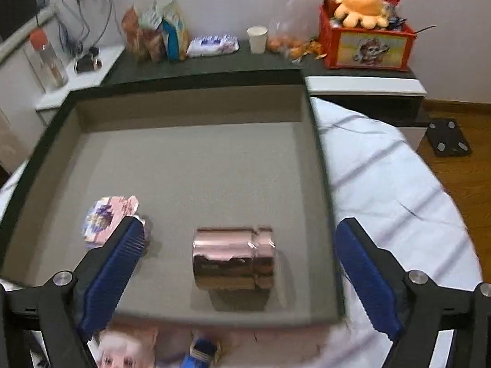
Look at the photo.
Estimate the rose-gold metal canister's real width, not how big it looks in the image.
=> Around 48 mm
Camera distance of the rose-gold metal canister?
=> Around 156 mm
